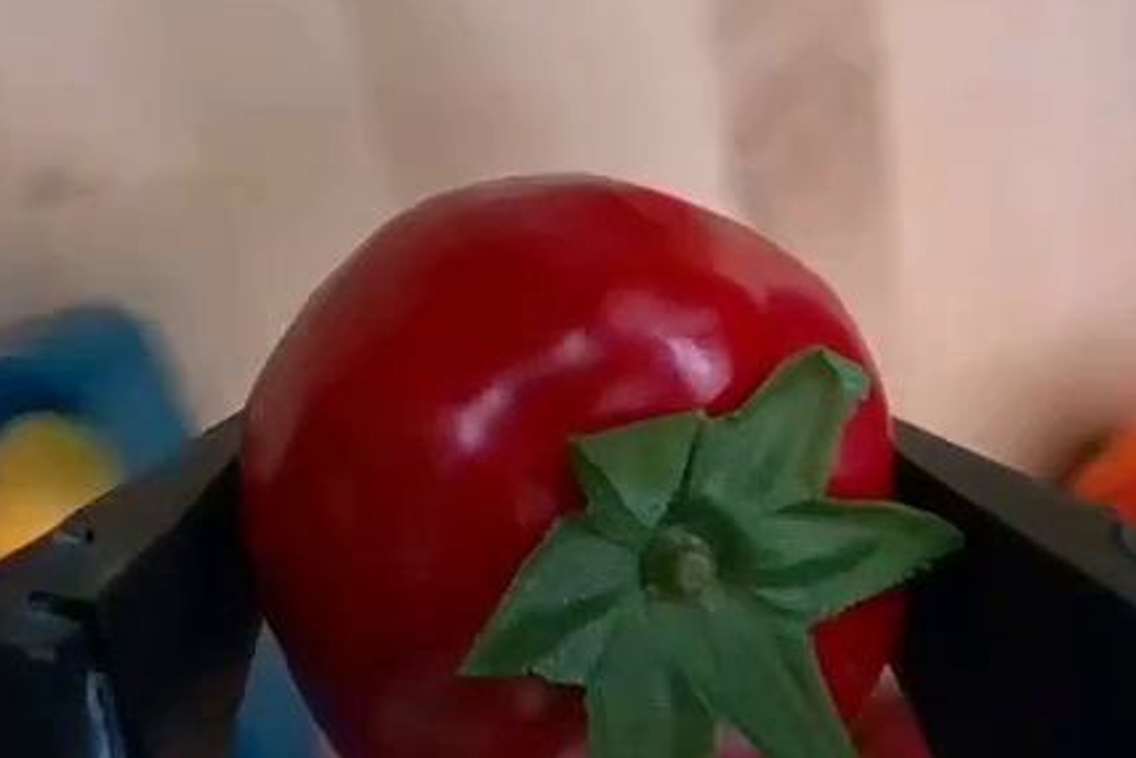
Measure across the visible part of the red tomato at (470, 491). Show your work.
Physical span ≈ 5.7 cm
Opposite edges: (310, 697), (693, 207)
Apparent span = √((693 - 310)² + (697 - 207)²) = 622 px
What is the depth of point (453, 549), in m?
0.07
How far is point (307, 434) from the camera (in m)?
0.07
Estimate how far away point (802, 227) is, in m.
0.25
